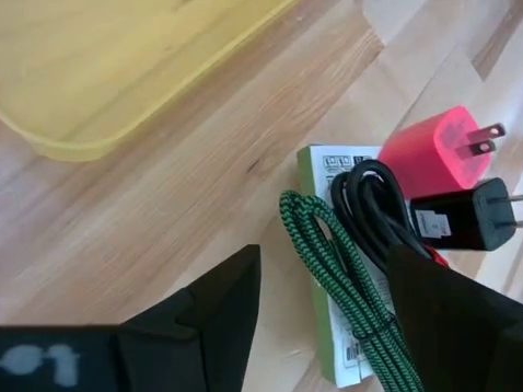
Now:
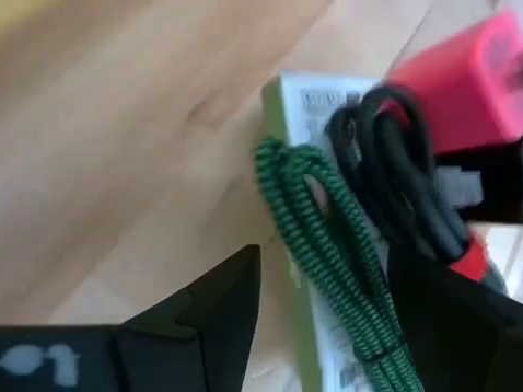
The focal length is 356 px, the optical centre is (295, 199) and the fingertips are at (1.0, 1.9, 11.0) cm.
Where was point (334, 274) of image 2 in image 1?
[336, 279]
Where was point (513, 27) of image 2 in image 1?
[463, 117]
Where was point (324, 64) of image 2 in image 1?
[343, 131]
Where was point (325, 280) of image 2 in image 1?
[330, 284]
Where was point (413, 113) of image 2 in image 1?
[385, 178]
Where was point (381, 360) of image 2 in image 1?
[372, 338]
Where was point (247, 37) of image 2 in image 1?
[288, 116]
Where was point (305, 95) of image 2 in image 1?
[325, 159]
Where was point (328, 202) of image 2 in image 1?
[331, 233]
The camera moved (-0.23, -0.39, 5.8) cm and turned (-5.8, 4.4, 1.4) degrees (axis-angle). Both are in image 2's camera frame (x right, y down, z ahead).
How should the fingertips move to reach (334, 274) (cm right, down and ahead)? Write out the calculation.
Same point in image 1: (336, 279)
Lens distortion: small
With the camera's turn undone = (336, 279) rotated by (5.8, -4.4, -1.4) degrees = (309, 241)
Shift in y = 241 - 274 = -33 px
Pixels from centre = 241 - 199 = 42 px
Depth = (focal length * move down - pixels from centre * move ahead) / shift = (356 * (-0.39) - 42 * 5.8) / (-33) = (-138.84 - 243.6) / (-33) = -382.44 / (-33) = 11.6 cm
Right of the camera = (x - centre x) * depth / focal length = (334 - 295) * 11.6 / 356 = 1.3 cm
Down from the camera = (y - centre y) * depth / focal length = (274 - 199) * 11.6 / 356 = 2.4 cm
Offset = (right, down, depth) - fingertips = (1.3, 2.4, 11.6) - (1.0, 1.9, 11.0) = (0.3, 0.5, 0.6) cm
Would closing now pinch that exact spot? yes
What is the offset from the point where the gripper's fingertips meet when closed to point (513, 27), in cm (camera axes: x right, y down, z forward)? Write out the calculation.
Same point in image 1: (463, 117)
Lens distortion: small
With the camera's turn undone = (463, 117) rotated by (5.8, -4.4, -1.4) degrees = (433, 78)
Shift in x = 433 - 513 = -80 px
Pixels from centre = 433 - 295 = 138 px
Depth = (focal length * move right - pixels from centre * move ahead) / shift = (356 * (-0.23) - 138 * 5.8) / (-80) = (-81.88 - 800.4) / (-80) = -882.28 / (-80) = 11.0 cm
Right of the camera = (x - centre x) * depth / focal length = (513 - 295) * 11.0 / 356 = 6.7 cm
Down from the camera = (y - centre y) * depth / focal length = (27 - 199) * 11.0 / 356 = -5.3 cm
Offset = (right, down, depth) - fingertips = (6.7, -5.3, 11.0) - (1.0, 1.9, 11.0) = (5.7, -7.2, 0.0) cm
Would closing now pinch that exact spot? no
